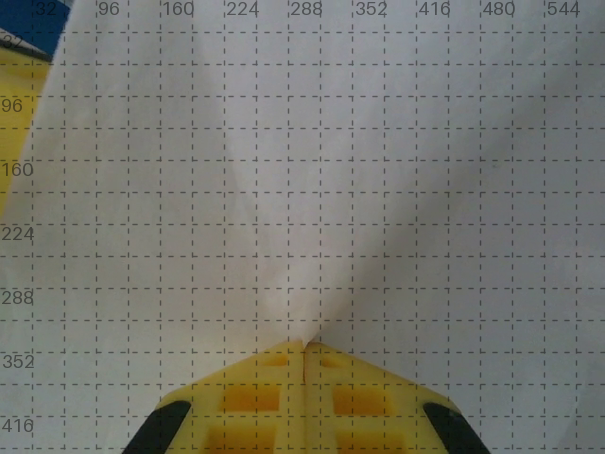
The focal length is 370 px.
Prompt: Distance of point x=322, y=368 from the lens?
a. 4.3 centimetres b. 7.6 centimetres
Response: b. 7.6 centimetres

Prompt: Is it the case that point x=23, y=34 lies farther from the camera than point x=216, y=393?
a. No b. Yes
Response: b. Yes

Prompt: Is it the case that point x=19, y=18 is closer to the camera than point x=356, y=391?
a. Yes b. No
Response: b. No

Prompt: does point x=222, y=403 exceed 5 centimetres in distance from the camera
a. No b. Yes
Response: b. Yes

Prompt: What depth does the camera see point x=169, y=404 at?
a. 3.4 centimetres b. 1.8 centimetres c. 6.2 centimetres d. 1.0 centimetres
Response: c. 6.2 centimetres

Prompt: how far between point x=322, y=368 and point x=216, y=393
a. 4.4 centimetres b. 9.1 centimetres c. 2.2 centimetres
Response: c. 2.2 centimetres

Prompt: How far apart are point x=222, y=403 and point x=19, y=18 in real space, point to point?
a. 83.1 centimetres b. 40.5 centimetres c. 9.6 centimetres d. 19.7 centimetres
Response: a. 83.1 centimetres

